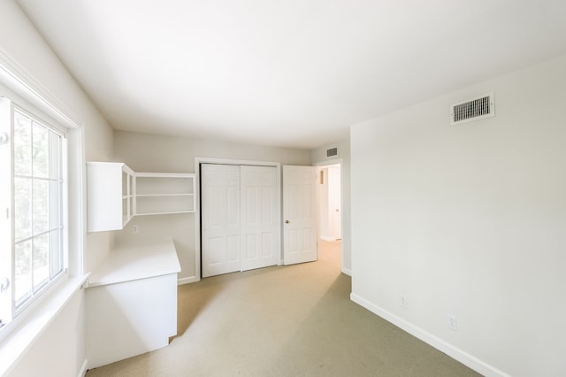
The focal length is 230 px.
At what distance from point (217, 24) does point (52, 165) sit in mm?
1562

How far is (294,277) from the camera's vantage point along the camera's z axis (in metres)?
4.02

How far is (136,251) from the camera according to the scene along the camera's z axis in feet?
9.64

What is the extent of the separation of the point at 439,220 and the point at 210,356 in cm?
253

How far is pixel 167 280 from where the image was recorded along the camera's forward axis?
7.51ft

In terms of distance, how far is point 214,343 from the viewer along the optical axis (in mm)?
2309

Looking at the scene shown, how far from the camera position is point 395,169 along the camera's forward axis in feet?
8.60

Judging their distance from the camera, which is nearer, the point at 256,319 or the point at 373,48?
the point at 373,48

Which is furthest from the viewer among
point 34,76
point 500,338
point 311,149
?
point 311,149

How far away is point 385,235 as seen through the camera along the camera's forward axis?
2.75 meters

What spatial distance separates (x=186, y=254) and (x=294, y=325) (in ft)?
7.10

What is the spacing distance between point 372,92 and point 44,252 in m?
2.80

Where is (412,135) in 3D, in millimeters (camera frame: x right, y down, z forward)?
(1383, -562, 2449)

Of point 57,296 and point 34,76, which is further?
point 57,296

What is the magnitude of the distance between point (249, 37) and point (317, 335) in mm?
2715

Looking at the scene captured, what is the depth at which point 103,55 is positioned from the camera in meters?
1.50

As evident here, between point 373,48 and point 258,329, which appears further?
point 258,329

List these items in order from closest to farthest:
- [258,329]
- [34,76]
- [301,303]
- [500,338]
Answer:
1. [34,76]
2. [500,338]
3. [258,329]
4. [301,303]

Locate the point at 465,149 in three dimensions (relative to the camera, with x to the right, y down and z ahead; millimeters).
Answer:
(1615, -348, 2029)

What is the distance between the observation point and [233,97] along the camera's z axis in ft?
7.29

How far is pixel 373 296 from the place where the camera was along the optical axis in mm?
2896

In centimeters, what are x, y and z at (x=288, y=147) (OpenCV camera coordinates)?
(12, -85, 474)

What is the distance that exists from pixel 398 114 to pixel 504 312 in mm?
2018
